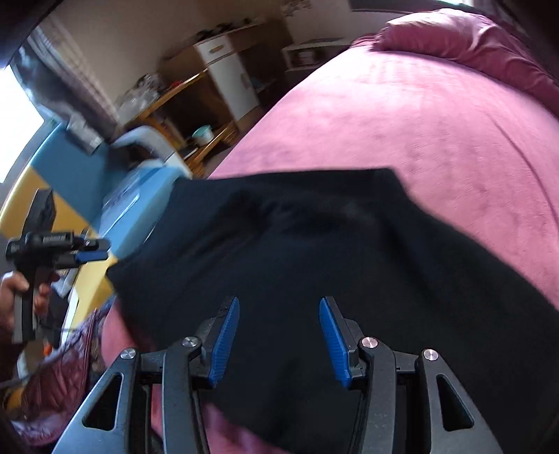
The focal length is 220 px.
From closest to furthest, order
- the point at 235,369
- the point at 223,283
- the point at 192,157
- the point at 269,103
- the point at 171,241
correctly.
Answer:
the point at 235,369, the point at 223,283, the point at 171,241, the point at 192,157, the point at 269,103

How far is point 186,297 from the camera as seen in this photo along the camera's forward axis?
198 millimetres

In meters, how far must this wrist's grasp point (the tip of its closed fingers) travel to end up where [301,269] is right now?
0.052

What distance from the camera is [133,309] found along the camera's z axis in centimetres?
20.6

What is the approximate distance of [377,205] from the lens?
17.3 centimetres

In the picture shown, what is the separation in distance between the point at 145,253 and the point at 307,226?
216 millimetres

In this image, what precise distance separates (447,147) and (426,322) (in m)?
0.222

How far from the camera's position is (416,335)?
0.122 m

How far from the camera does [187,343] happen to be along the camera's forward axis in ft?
0.238

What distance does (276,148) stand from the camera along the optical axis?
297mm

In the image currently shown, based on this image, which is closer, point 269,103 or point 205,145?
point 205,145

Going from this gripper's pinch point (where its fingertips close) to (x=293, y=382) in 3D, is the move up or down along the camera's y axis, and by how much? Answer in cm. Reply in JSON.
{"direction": "down", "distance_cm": 6.4}

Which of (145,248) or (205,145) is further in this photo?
(205,145)

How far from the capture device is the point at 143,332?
0.626 ft

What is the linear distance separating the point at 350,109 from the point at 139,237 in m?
0.702

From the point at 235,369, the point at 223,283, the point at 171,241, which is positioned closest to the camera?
the point at 235,369

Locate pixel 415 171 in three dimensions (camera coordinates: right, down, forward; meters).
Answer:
(0.152, -0.080, 0.191)

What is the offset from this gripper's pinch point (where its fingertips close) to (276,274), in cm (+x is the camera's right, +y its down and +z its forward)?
(-0.2, -1.1, 5.1)

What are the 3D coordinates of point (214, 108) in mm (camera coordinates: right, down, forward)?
(-387, -839, 1093)

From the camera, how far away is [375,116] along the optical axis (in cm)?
26.3

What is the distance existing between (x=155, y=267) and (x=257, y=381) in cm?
17.8

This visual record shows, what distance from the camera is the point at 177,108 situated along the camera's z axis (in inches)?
43.53

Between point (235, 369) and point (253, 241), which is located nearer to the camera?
point (235, 369)

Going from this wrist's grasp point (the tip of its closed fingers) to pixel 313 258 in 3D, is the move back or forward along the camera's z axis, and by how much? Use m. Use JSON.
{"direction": "forward", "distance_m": 0.046}

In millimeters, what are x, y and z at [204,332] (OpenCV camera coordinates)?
(-31, 38, 83)

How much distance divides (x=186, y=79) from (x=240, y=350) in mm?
1374

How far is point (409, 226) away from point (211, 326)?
0.163 metres
